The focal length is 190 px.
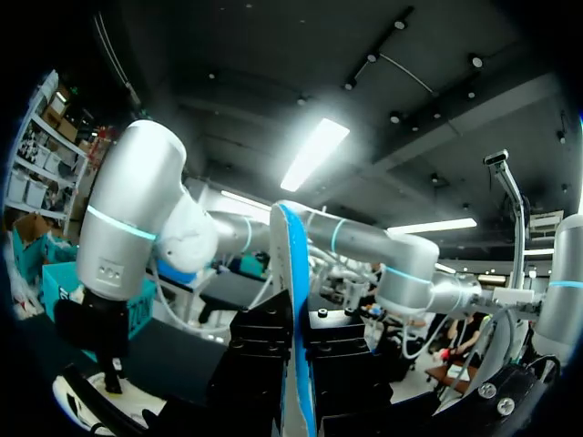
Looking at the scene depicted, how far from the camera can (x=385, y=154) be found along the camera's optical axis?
2.093m

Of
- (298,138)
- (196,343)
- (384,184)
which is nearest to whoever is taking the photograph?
(196,343)

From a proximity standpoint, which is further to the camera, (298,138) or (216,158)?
(216,158)

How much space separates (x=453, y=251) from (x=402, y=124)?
427.0 cm

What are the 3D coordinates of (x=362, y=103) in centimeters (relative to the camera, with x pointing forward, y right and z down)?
(171.2, 70.7, -130.5)

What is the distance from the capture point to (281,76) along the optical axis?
1.673m

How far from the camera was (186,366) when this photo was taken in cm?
40.6

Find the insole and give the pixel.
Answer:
(291,273)

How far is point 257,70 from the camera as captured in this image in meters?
1.632

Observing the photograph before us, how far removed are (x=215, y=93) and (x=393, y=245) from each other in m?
2.870

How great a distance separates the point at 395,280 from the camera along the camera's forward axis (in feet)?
1.282

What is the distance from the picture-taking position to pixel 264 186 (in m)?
4.385

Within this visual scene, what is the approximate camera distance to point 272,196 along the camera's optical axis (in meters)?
4.368

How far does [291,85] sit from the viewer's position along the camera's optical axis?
5.785 ft

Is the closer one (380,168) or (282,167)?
(380,168)

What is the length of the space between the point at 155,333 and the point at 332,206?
432.2cm

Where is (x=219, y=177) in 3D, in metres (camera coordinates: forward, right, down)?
(4.229, -1.822, -1.080)

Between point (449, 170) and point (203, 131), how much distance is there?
423.1 centimetres
